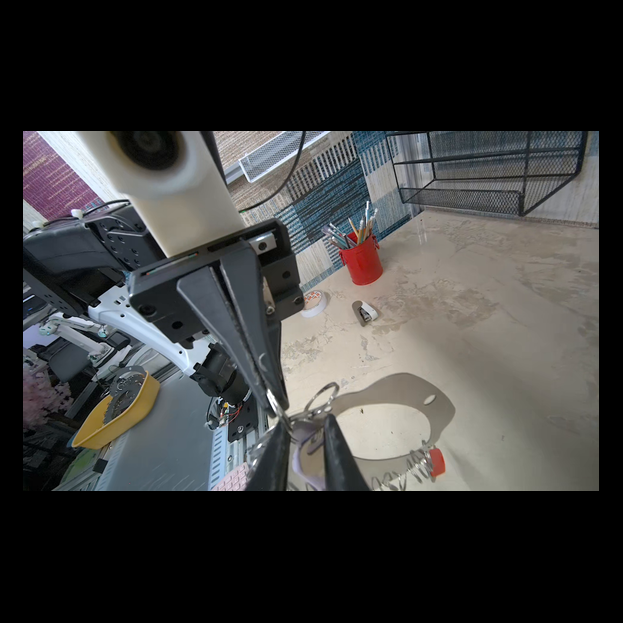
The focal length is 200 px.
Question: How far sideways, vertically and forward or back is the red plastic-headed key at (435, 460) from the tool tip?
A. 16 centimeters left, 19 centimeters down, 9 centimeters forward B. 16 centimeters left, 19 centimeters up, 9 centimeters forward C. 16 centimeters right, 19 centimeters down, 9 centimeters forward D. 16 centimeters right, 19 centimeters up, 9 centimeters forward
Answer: C. 16 centimeters right, 19 centimeters down, 9 centimeters forward

